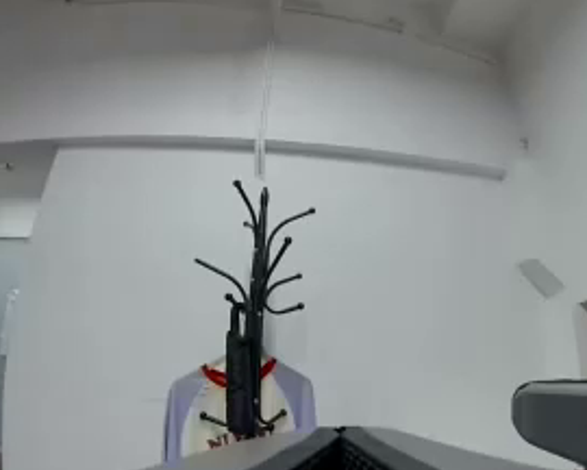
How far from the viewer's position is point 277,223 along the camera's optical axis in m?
1.457

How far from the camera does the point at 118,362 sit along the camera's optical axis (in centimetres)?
119.9

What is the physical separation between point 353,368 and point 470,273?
0.706 metres

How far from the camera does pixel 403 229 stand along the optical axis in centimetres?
145.4

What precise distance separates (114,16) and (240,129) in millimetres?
1527

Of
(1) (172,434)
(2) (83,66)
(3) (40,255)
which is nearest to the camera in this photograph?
(1) (172,434)

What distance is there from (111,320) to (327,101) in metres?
1.465

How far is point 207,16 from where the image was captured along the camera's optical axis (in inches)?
78.10

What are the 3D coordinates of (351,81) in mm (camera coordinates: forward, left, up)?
(1749, -308, 870)

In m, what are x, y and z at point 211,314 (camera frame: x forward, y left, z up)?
(1.285, 0.330, -0.314)

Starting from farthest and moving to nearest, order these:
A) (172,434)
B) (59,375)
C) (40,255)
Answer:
(40,255), (59,375), (172,434)

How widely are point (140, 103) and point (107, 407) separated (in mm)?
1485

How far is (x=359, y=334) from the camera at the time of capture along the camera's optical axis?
1258 mm

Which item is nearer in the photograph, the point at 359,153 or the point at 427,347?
the point at 427,347

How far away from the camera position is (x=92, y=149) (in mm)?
1624

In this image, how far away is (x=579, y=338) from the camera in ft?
3.565

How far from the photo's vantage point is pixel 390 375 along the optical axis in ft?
3.898

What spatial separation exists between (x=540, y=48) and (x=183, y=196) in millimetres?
2134

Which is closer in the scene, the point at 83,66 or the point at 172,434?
the point at 172,434

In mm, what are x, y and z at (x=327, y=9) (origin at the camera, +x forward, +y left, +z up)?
(1974, -189, 1513)

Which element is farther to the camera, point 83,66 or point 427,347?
point 83,66

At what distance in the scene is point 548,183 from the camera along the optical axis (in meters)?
1.405

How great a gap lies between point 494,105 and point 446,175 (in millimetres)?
668
